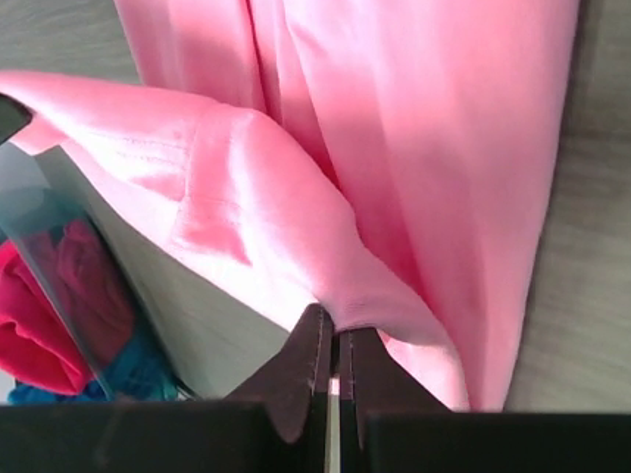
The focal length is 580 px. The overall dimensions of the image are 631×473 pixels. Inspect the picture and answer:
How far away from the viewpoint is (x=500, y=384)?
19.8 centimetres

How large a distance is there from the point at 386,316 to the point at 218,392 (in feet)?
1.596

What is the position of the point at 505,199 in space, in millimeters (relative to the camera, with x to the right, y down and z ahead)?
(52, -10, 155)

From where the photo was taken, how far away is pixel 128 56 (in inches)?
13.14

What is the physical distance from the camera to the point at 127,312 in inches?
25.69

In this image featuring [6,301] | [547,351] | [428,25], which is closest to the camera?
[428,25]

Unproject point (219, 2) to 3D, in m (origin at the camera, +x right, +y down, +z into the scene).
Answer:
(-0.036, -0.088, 0.219)

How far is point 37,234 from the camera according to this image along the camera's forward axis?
0.603 m

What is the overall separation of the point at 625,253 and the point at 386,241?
0.078 m

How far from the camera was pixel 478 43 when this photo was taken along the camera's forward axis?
0.136 meters

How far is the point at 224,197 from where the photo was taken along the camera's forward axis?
199mm

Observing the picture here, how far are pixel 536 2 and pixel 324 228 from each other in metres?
0.079

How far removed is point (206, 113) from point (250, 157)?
0.095 feet

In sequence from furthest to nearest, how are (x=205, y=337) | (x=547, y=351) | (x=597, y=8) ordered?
(x=205, y=337), (x=547, y=351), (x=597, y=8)

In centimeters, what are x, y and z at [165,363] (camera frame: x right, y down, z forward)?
(-18.0, 15.4, 70.2)

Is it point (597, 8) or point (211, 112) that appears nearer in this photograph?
point (597, 8)

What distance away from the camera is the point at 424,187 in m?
0.173

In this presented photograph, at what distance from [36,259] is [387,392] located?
561 mm

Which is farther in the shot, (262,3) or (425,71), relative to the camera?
(262,3)

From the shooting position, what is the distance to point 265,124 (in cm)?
19.8

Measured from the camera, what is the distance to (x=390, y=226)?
0.194 meters

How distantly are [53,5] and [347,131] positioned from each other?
29.4 centimetres
